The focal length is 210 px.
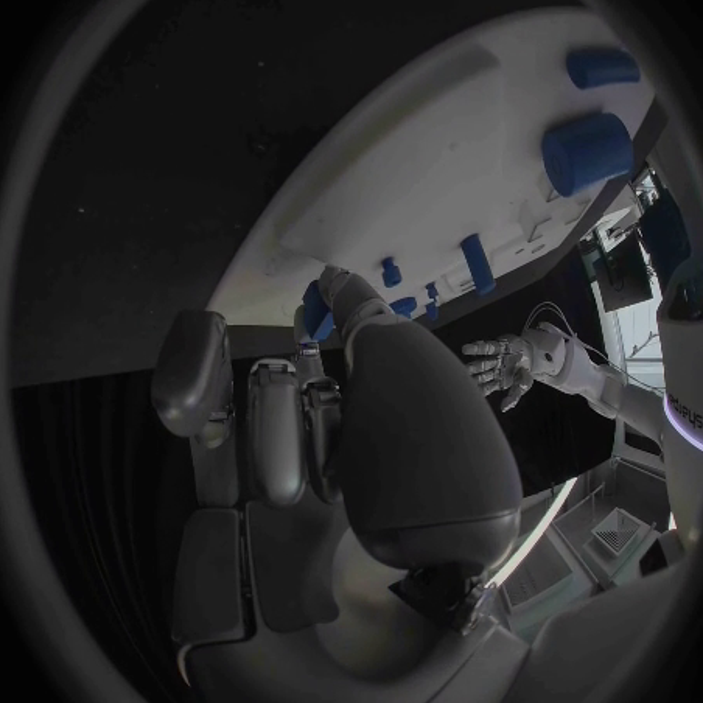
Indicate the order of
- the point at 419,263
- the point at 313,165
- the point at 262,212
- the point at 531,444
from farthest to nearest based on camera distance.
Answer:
the point at 531,444, the point at 419,263, the point at 262,212, the point at 313,165

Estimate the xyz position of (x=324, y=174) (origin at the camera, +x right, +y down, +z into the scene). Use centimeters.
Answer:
(-1.2, -6.5, 8.2)

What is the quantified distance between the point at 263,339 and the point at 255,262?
164mm

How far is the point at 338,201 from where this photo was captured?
10.0 cm

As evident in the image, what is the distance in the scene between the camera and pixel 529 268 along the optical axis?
393mm

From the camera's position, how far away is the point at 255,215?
0.10 metres

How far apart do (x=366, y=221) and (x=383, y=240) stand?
29mm

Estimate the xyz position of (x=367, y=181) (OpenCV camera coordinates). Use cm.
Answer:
(0.8, -6.8, 9.1)

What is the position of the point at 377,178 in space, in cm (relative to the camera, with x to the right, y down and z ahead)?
(1.3, -7.0, 9.0)

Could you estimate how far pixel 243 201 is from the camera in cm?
8.9

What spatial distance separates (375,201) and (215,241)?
0.10 m

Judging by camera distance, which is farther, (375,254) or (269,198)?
(375,254)

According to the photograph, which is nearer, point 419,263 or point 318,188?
point 318,188

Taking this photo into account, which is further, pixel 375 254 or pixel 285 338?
pixel 285 338

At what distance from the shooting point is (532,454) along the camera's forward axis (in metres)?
0.97

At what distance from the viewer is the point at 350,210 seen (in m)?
0.11

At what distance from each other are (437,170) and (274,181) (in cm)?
8.5

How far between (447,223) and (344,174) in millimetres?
98

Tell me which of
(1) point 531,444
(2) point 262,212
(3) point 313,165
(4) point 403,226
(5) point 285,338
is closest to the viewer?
(3) point 313,165

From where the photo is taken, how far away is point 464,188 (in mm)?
107

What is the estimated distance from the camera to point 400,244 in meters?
0.16

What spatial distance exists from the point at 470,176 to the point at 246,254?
14.5 centimetres

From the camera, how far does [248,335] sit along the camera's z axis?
0.25m
